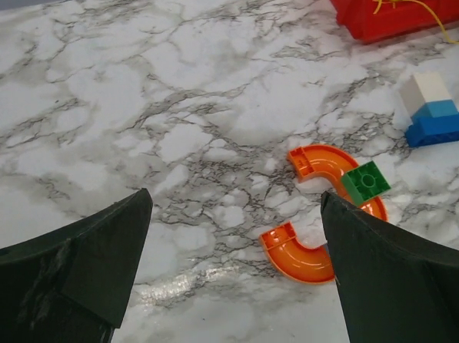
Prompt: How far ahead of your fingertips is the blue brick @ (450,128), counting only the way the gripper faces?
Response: About 147 millimetres

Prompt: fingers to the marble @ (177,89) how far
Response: About 241 millimetres

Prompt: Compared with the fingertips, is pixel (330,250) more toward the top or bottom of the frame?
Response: Bottom

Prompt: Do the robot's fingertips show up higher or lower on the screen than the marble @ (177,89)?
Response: Lower

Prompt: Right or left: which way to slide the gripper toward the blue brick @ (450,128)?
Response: Right

